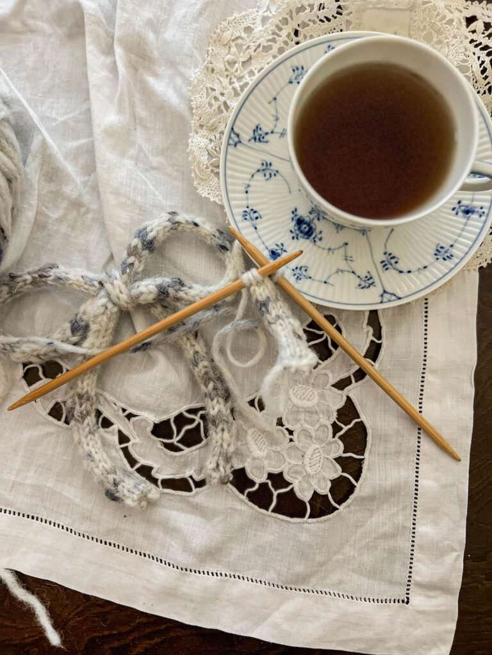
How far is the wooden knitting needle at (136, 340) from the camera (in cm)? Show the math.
Opposite edges: (7, 408), (303, 252)
Actual size: about 15.0 cm
Size in the image = sqrt((303 - 7)^2 + (408 - 252)^2) = 335 px
Focal length: about 580 px
Depth = focal length * actual size / size in the image = 580 * 15.0 / 335 = 26.0 cm
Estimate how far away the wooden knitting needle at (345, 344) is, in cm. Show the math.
Opposite edges: (230, 228), (460, 461)
Actual size: about 15.4 cm
Size in the image = sqrt((460 - 230)^2 + (461 - 228)^2) = 327 px
Depth = focal length * actual size / size in the image = 580 * 15.4 / 327 = 27.3 cm
